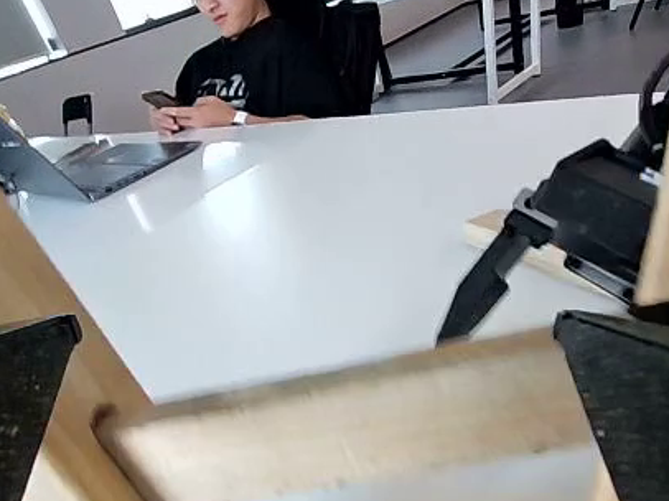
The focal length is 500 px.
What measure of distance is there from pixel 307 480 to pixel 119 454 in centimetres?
4.9

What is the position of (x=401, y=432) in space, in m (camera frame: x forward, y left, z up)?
(0.118, -0.016, -0.044)

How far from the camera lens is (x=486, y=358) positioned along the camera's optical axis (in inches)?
4.36

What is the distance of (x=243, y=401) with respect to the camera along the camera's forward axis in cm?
12.0

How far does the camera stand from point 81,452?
0.113 m

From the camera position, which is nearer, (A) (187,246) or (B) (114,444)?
(B) (114,444)

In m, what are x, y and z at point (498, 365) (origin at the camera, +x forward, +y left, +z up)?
(0.110, -0.036, -0.025)

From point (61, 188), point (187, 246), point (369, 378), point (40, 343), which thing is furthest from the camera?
point (61, 188)

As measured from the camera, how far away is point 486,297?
9.36 inches

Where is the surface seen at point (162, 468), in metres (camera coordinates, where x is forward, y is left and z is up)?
(0.123, 0.045, -0.057)

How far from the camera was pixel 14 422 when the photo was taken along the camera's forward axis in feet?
0.241

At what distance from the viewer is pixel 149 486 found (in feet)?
0.408

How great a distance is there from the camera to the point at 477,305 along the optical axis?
23.8 centimetres

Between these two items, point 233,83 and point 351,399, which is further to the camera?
point 233,83

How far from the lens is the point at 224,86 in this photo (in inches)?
42.88

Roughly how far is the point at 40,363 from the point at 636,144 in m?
0.223

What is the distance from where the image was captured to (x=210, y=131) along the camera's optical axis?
3.273 feet

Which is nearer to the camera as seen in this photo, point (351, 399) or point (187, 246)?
point (351, 399)

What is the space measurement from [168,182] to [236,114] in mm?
307

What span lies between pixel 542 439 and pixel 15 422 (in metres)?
0.109

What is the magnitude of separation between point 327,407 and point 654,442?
66 mm

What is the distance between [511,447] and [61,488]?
10.7 cm

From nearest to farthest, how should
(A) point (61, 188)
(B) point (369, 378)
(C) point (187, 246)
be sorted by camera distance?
1. (B) point (369, 378)
2. (C) point (187, 246)
3. (A) point (61, 188)
